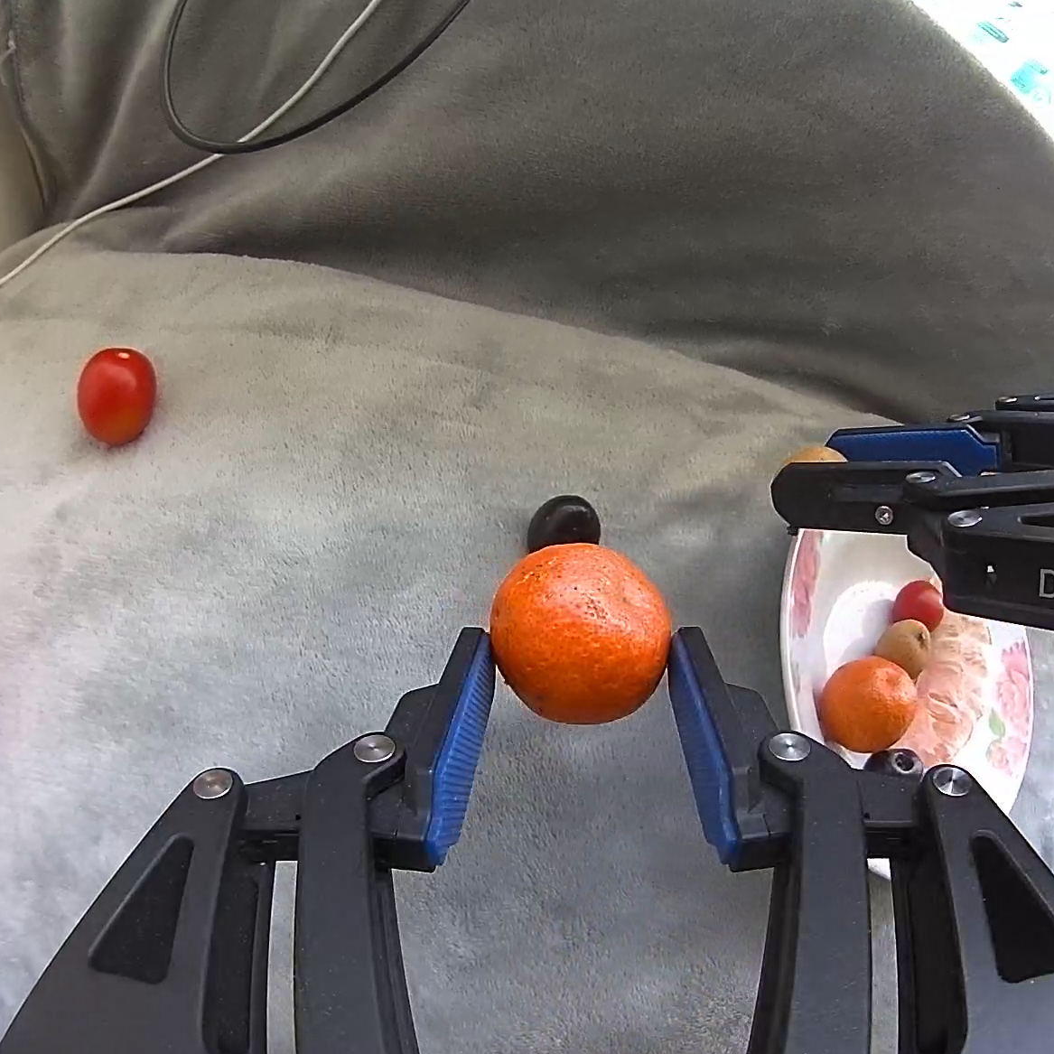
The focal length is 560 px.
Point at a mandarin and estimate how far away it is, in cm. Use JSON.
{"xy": [580, 633], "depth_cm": 10.4}
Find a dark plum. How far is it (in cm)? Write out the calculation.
Location: (564, 520)
Edges: (528, 526), (598, 516)
Apparent size = √((598 − 528)² + (526 − 516)²) = 71 px
Real size ≈ 2.2 cm
Depth = focal length × real size ÷ apparent size = 560 × 2.2 ÷ 71 = 17.4 cm
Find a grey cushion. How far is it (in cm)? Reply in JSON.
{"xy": [322, 550], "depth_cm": 15.7}
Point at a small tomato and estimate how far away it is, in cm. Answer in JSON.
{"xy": [918, 606], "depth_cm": 20.9}
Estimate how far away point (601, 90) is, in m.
0.158
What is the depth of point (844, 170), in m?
0.179
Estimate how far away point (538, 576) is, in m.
0.112
